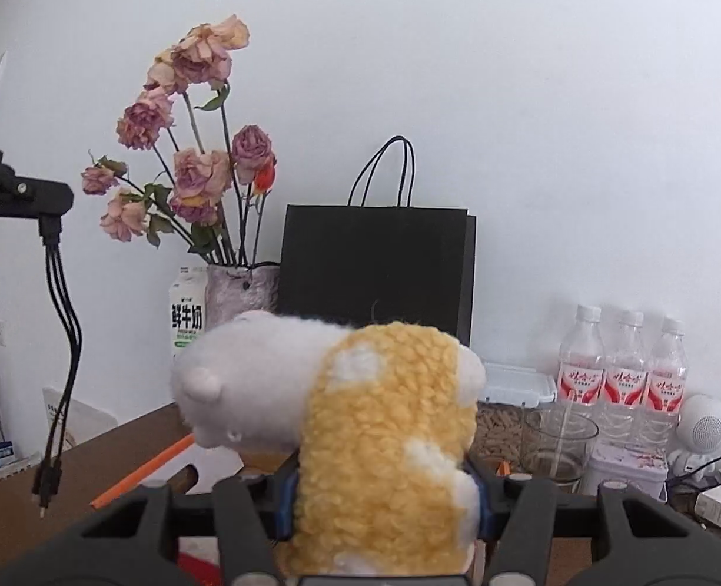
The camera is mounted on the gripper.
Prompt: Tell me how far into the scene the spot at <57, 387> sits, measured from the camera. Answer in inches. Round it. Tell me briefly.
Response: From where the picture was taken, the spot at <57, 387> is about 42 inches away.

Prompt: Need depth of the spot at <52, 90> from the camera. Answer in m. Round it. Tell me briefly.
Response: The spot at <52, 90> sits 1.02 metres from the camera.

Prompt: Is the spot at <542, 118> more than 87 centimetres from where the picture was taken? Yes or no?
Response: no

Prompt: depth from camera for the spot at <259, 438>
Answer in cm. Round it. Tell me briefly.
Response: Along the camera's viewing axis, the spot at <259, 438> is 13 centimetres out.

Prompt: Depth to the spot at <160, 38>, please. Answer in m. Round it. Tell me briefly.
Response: The distance between the lens and the spot at <160, 38> is 0.82 metres.

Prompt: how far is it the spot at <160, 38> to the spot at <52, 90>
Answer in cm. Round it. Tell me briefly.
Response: From the spot at <160, 38> to the spot at <52, 90> it is 54 centimetres.

